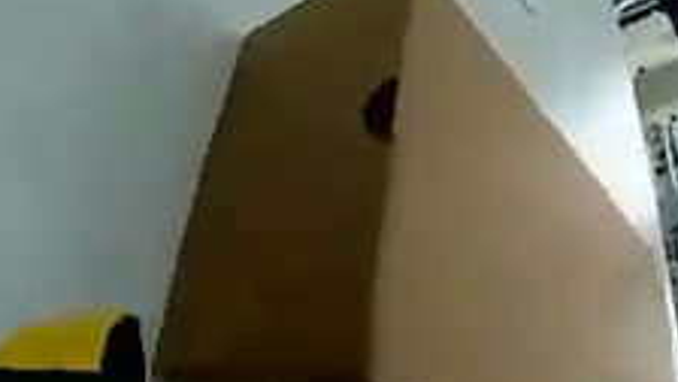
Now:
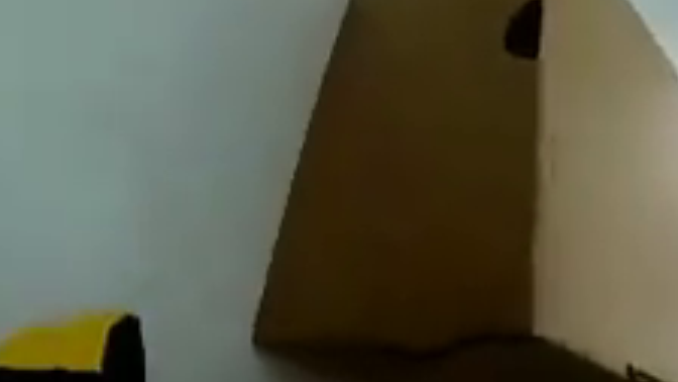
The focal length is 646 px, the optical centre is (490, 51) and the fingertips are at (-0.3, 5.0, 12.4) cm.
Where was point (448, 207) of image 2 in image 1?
[315, 268]
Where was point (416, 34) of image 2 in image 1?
[294, 94]
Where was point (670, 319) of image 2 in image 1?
[515, 359]
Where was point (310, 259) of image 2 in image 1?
[196, 299]
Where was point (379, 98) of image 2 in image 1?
[261, 150]
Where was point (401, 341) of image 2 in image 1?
[268, 376]
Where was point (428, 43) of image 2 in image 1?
[303, 103]
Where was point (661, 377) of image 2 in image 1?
out of view
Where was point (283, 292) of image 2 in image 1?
[176, 328]
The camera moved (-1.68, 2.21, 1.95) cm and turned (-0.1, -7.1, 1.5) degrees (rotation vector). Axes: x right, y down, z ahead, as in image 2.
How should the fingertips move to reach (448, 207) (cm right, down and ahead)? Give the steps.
In image 1: (315, 268)
Lens distortion: too large to triangulate
Estimated depth ≈ 14.6 cm
Right of the camera = (x − centre x) × depth ÷ focal length = (448 − 490) × 14.6 ÷ 646 = -0.9 cm
Down from the camera = (y − centre y) × depth ÷ focal length = (207 − 51) × 14.6 ÷ 646 = 3.5 cm
From the fingertips = (right, down, depth) − fingertips = (-0.9, 3.5, 14.6) − (-0.3, 5.0, 12.4) = (-0.6, -1.5, 2.2) cm
Between the fingers? no
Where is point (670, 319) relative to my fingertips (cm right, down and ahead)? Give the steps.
In image 1: (515, 359)
Lens distortion: too large to triangulate
Estimated depth ≈ 17.0 cm
Right of the camera ≈ 5.2 cm
Down from the camera ≈ 7.7 cm
From the fingertips = (right, down, depth) − fingertips = (5.2, 7.7, 17.0) − (-0.3, 5.0, 12.4) = (5.5, 2.7, 4.6) cm
Between the fingers? no
